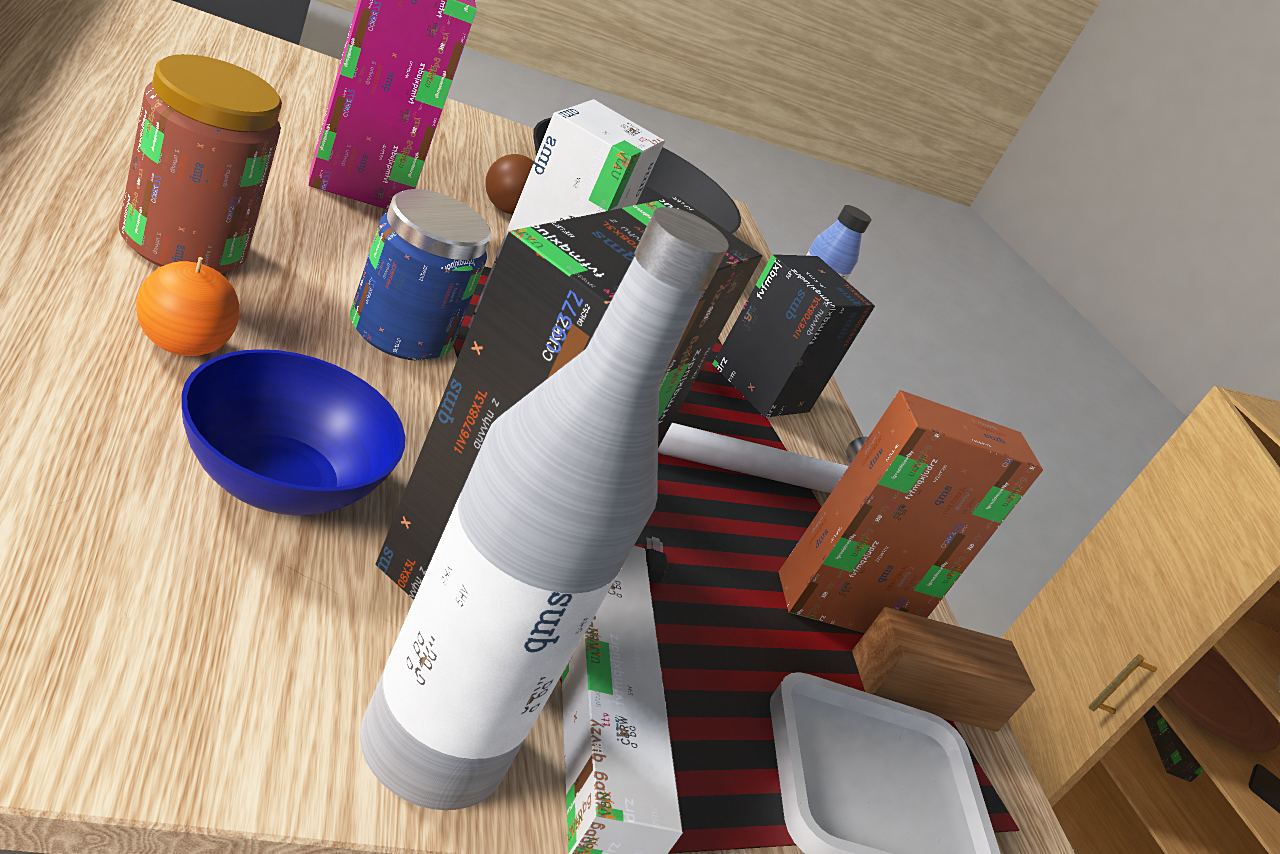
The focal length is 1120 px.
Along the camera's viewing axis, the box seen at <619, 728> is 56.6 cm out.
The distance between the lens and the plug seen at <655, 559> is 72.5 cm.
Between point <340, 175> and point <990, 498>, the nearer to the camera turns out to be point <990, 498>.
The z-distance from the camera to the jar seen at <200, 162> is 73.3 cm.
